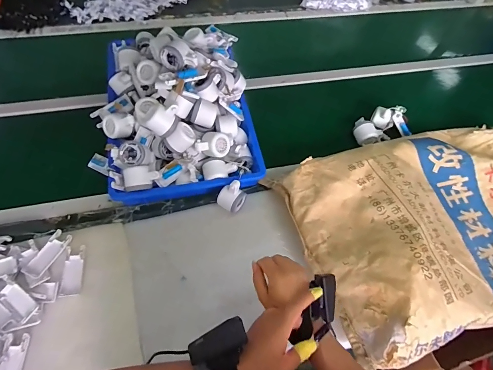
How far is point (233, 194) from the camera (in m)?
0.69
